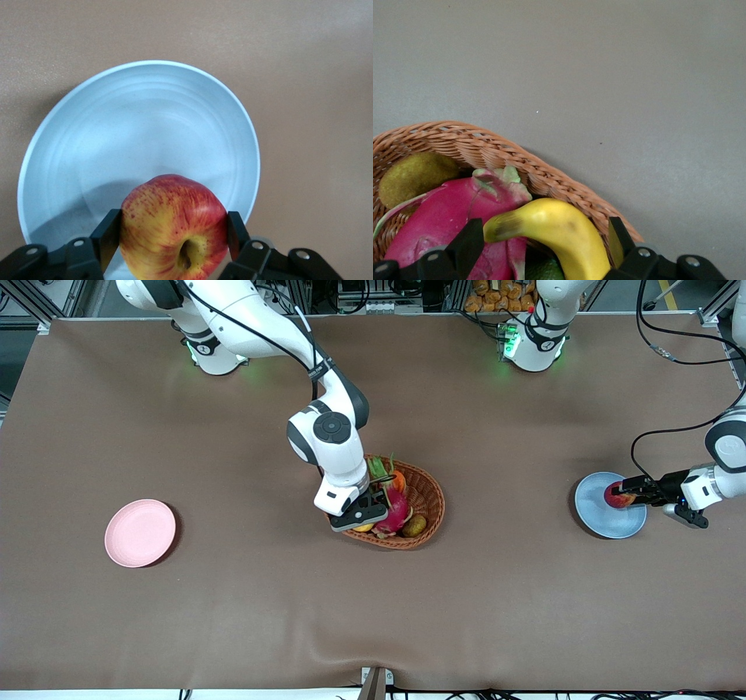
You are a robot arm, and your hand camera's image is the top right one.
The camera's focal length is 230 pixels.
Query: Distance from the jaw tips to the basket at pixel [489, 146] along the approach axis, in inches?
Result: 2
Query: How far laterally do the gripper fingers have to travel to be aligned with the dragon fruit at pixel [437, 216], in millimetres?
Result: left: 79
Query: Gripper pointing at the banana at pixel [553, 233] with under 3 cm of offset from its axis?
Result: yes
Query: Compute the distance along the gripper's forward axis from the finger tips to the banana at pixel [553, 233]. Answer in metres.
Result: 0.01
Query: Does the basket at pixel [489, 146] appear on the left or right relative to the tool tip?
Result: left
